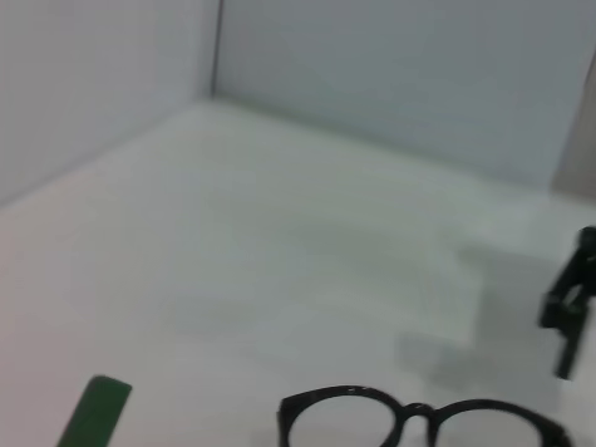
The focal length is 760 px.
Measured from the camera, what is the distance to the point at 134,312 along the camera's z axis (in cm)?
48.2

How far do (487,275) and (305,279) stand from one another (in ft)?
0.51

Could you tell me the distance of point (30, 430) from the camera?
0.38 m

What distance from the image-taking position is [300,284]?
54.6 cm

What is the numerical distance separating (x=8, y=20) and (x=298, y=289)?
0.26 m

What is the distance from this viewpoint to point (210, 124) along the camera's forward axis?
0.79m

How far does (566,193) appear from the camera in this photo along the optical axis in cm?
80.0

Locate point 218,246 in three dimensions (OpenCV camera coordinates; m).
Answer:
(-0.059, 0.017, 0.573)

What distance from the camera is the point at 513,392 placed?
476mm

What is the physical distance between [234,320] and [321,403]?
0.09 metres

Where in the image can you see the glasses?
(439, 416)

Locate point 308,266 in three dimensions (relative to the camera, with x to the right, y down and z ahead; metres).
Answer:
(0.007, 0.032, 0.570)

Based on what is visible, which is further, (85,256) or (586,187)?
(586,187)

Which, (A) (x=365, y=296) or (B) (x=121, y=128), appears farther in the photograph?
(B) (x=121, y=128)

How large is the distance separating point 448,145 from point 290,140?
17.0cm

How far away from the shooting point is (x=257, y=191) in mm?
672

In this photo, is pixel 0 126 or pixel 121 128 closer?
pixel 0 126

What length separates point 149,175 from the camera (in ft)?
2.17
